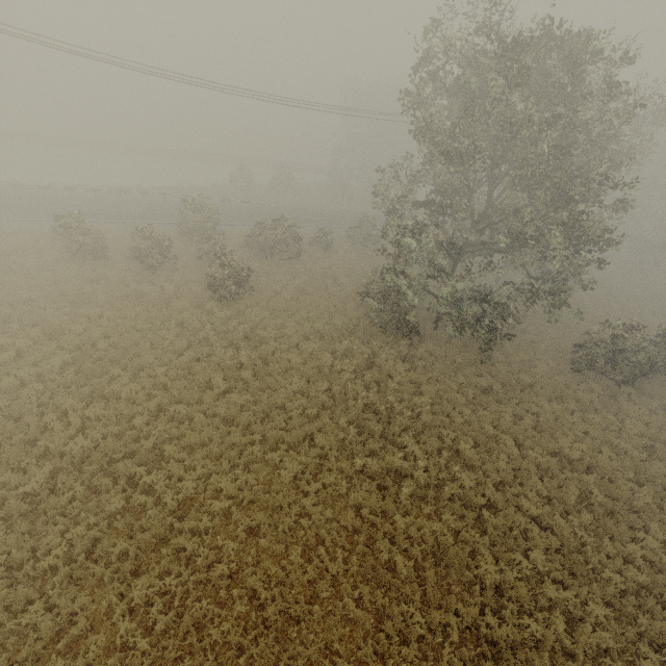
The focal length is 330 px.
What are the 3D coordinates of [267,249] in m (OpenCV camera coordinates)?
(-5.01, -6.45, 25.66)

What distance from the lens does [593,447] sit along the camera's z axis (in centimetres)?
1455

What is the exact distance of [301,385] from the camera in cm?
1479

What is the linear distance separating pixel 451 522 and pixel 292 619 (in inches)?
214

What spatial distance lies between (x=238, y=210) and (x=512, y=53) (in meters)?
29.6

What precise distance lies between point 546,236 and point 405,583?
1368 centimetres

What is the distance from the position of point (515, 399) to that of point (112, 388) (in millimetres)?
18426

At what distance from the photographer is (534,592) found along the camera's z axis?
31.6 ft

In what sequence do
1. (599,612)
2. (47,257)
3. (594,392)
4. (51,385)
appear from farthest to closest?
(47,257) > (594,392) > (51,385) > (599,612)

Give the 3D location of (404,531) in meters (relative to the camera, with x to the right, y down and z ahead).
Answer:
(2.24, 6.23, 10.47)

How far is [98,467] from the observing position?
10.6m

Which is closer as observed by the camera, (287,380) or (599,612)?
(599,612)

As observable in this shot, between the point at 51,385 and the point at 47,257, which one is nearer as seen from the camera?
the point at 51,385

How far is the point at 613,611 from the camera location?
9.62m

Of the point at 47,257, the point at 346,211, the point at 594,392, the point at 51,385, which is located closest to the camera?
the point at 51,385

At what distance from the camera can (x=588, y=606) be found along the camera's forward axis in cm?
945

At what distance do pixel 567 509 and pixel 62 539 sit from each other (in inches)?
632

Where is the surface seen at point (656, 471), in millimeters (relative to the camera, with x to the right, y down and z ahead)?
(13008, 5593, 13406)

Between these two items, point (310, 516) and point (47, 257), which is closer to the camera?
point (310, 516)

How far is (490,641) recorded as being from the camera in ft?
28.3
